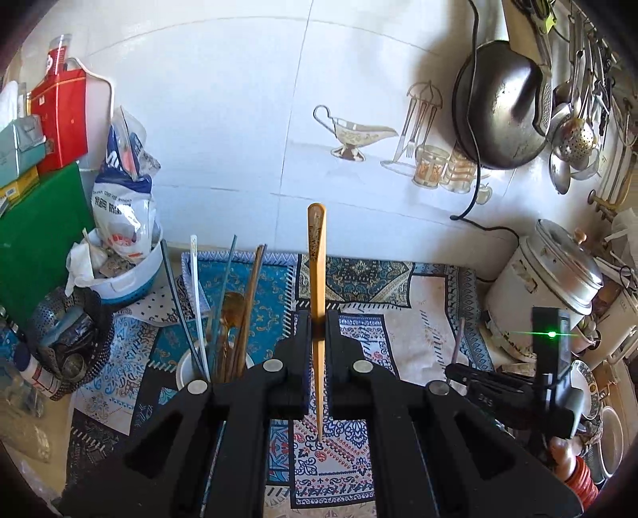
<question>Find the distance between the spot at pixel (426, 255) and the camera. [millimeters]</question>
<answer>487 mm</answer>
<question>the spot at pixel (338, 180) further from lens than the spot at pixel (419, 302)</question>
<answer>No</answer>
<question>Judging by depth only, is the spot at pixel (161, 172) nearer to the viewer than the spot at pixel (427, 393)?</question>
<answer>No</answer>
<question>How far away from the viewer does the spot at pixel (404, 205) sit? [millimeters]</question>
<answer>415 mm</answer>
